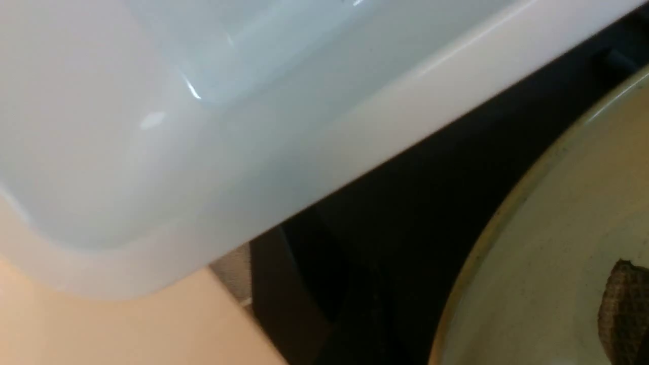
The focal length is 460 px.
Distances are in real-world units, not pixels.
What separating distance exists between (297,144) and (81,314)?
0.556ft

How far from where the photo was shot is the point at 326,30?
0.588 ft

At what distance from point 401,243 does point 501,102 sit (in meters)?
0.069

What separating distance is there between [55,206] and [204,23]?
9.5 cm

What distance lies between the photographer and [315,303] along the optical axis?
0.171 m

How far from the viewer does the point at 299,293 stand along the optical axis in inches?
6.79

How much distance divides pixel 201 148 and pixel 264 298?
0.208 feet

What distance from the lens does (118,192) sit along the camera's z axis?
14.5 centimetres

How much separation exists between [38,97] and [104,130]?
2.3 cm

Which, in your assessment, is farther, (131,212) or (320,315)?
(320,315)

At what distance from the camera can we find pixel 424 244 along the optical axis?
19.4 centimetres

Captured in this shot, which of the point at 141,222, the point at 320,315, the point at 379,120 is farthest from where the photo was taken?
the point at 320,315

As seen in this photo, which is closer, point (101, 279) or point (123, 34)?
point (101, 279)

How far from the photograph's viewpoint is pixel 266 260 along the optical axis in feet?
0.573

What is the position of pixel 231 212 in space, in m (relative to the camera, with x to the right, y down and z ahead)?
(-0.022, 0.006, 0.106)

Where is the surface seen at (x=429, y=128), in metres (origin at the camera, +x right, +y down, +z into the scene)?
(0.022, -0.013, 0.098)

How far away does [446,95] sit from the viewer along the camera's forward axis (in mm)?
96

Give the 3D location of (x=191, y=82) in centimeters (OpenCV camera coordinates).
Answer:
(-5.5, -4.3, 18.7)

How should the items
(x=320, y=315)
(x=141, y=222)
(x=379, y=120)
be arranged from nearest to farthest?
(x=379, y=120) < (x=141, y=222) < (x=320, y=315)

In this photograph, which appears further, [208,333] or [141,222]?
[208,333]

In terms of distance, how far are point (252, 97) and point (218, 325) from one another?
105mm

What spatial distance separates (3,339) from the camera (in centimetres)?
21.8

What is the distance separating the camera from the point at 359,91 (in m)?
0.108
